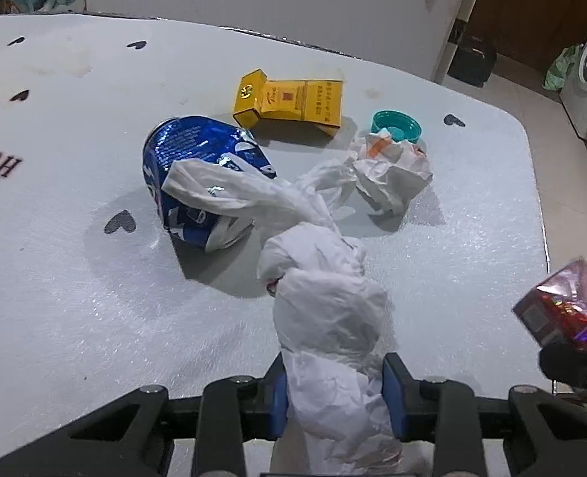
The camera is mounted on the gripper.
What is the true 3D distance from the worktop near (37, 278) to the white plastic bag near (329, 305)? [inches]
9.5
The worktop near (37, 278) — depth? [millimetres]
262
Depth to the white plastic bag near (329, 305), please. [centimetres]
13.1
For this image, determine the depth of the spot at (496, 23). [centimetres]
245.9
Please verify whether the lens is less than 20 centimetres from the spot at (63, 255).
No
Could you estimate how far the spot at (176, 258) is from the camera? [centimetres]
28.6
